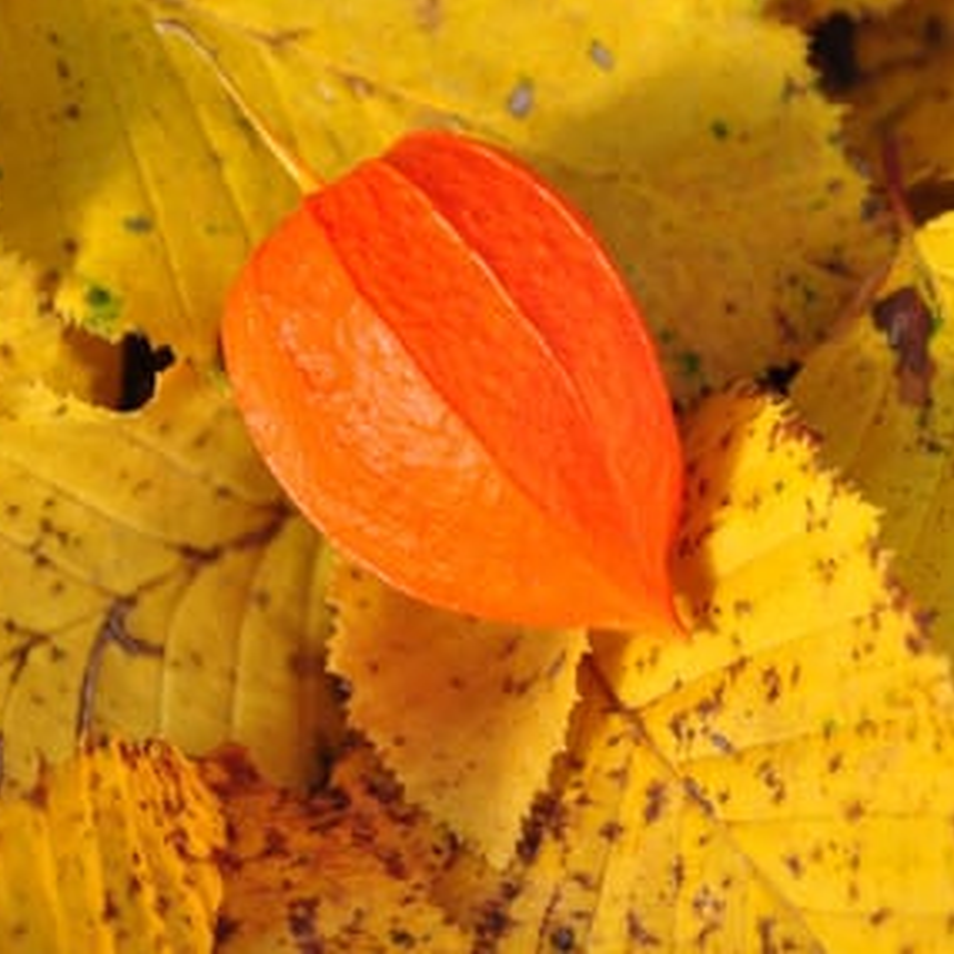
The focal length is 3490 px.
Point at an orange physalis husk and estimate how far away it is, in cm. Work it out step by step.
Position in the image: (463, 389)
Edges: (316, 192), (641, 627)
Size in the image = sqrt((641 - 316)^2 + (627 - 192)^2) = 543 px
True size ≈ 4.8 cm
Depth = focal length * true size / size in the image = 3490 * 4.8 / 543 = 30.9 cm
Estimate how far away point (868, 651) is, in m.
0.303
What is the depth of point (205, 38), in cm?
34.3
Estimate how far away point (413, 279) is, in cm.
30.7
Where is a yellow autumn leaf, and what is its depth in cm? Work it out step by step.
Position in the image: (453, 704)
Edges: (336, 570), (537, 791)
Size in the image = sqrt((537 - 336)^2 + (791 - 570)^2) = 299 px
True size ≈ 2.8 cm
Depth = focal length * true size / size in the image = 3490 * 2.8 / 299 = 32.7 cm
